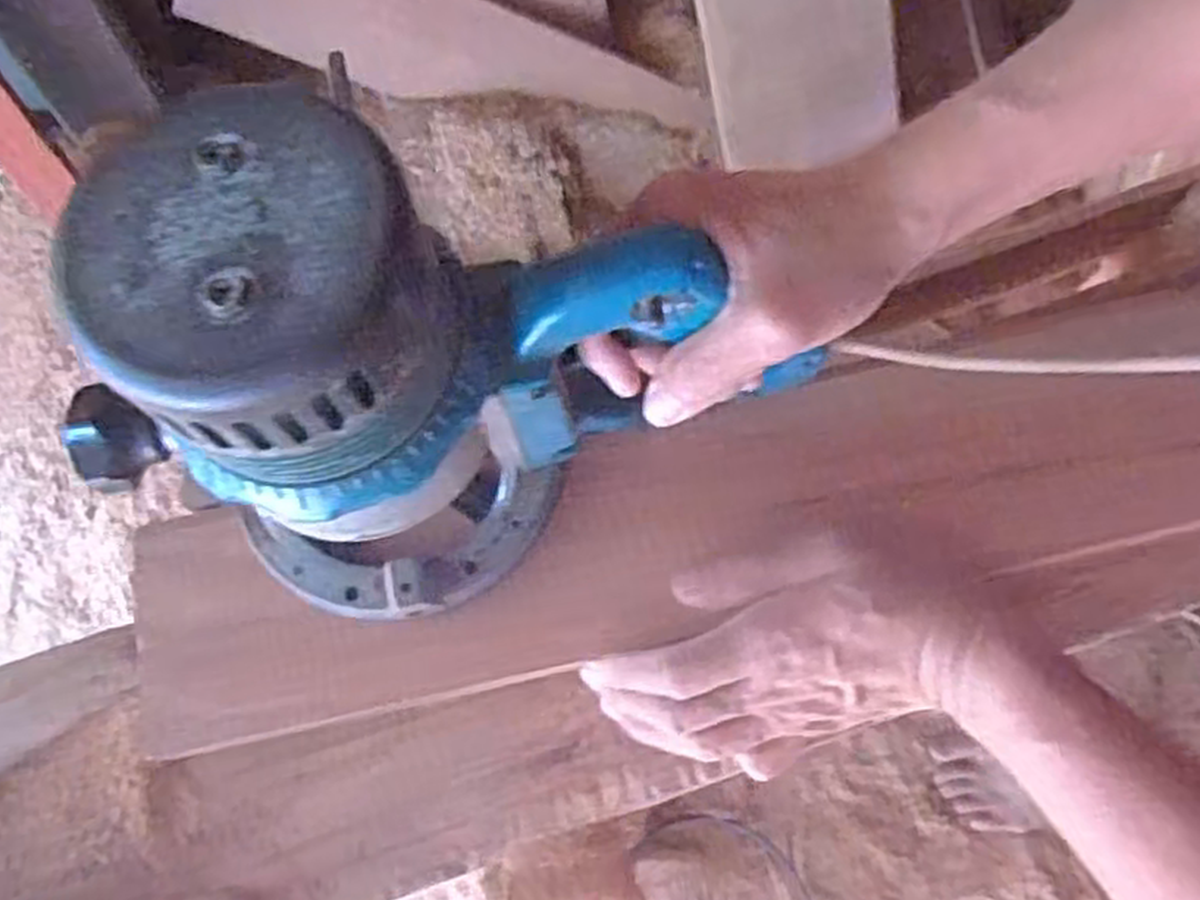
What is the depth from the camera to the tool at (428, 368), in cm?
35.0
